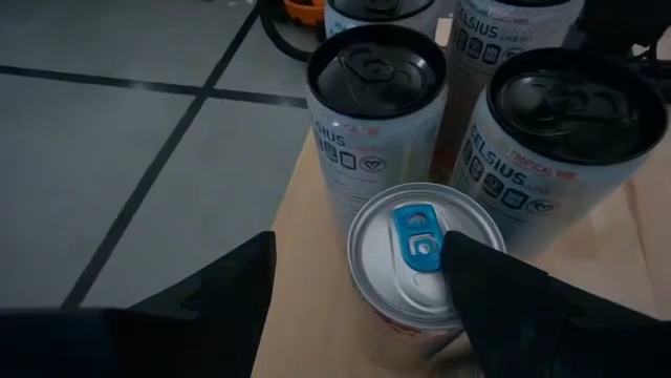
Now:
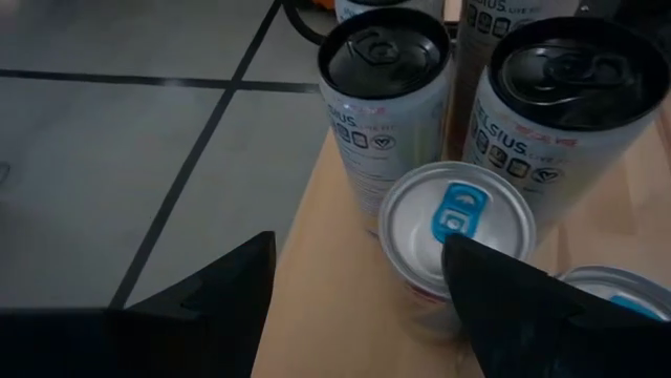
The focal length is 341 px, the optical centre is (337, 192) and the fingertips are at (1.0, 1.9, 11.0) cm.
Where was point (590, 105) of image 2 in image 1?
[588, 139]
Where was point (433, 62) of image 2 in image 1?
[429, 84]
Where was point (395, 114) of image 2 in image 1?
[388, 136]
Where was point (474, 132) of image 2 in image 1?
[467, 159]
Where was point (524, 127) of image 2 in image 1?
[524, 157]
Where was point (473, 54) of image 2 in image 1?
[462, 79]
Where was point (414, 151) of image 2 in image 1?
[401, 175]
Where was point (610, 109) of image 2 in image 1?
[608, 144]
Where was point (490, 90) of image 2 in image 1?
[489, 116]
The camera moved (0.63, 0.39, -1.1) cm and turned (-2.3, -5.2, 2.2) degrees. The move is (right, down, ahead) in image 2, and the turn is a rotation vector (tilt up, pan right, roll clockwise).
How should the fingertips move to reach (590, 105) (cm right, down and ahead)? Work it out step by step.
In image 1: (588, 139)
Lens distortion: small
Without the rotation = (588, 139) rotated by (2.3, 5.2, -2.2) degrees = (639, 109)
Shift in x = 639 - 590 = 49 px
Pixels from centre = 639 - 337 = 302 px
Depth = (focal length × move right - pixels from centre × move ahead) / shift = (341 × 0.63 - 302 × (-1.1)) / 49 = (214.83 - (-332.2)) / 49 = 547.03 / 49 = 11.2 cm
Right of the camera = (x - centre x) × depth / focal length = (590 - 337) × 11.2 / 341 = 8.3 cm
Down from the camera = (y - centre y) × depth / focal length = (105 - 192) × 11.2 / 341 = -2.9 cm
From the fingertips = (right, down, depth) - fingertips = (8.3, -2.9, 11.2) - (1.0, 1.9, 11.0) = (7.3, -4.8, 0.2) cm
Would closing now pinch that exact spot? no
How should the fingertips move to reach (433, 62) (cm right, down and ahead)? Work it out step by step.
In image 1: (429, 84)
Lens distortion: small
Without the rotation = (429, 84) rotated by (2.3, 5.2, -2.2) degrees = (460, 61)
Shift in x = 460 - 433 = 27 px
Pixels from centre = 460 - 337 = 123 px
Depth = (focal length × move right - pixels from centre × move ahead) / shift = (341 × 0.63 - 123 × (-1.1)) / 27 = (214.83 - (-135.3)) / 27 = 350.13 / 27 = 13.0 cm
Right of the camera = (x - centre x) × depth / focal length = (433 - 337) × 13.0 / 341 = 3.7 cm
Down from the camera = (y - centre y) × depth / focal length = (62 - 192) × 13.0 / 341 = -5.0 cm
From the fingertips = (right, down, depth) - fingertips = (3.7, -5.0, 13.0) - (1.0, 1.9, 11.0) = (2.7, -6.9, 2.0) cm
Would closing now pinch that exact spot? no
